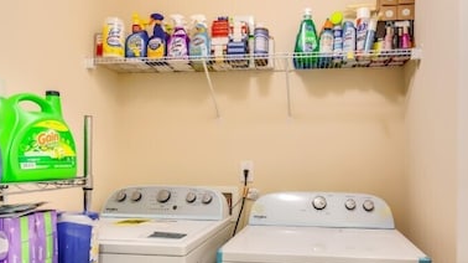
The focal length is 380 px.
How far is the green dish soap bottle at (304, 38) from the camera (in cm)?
196.8
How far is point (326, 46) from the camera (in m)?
1.95
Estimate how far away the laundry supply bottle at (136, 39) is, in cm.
199.3
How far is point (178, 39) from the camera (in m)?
1.98
